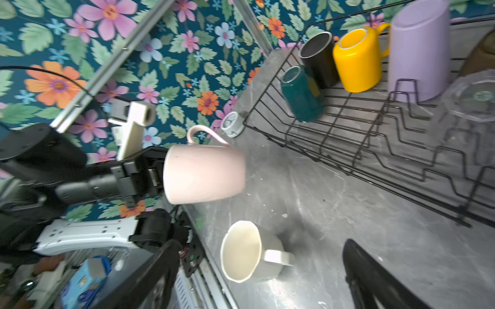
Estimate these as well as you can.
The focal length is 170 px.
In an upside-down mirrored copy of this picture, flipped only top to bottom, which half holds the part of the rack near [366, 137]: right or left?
right
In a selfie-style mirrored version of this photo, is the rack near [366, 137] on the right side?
no
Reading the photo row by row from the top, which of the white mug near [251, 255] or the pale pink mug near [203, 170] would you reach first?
the pale pink mug
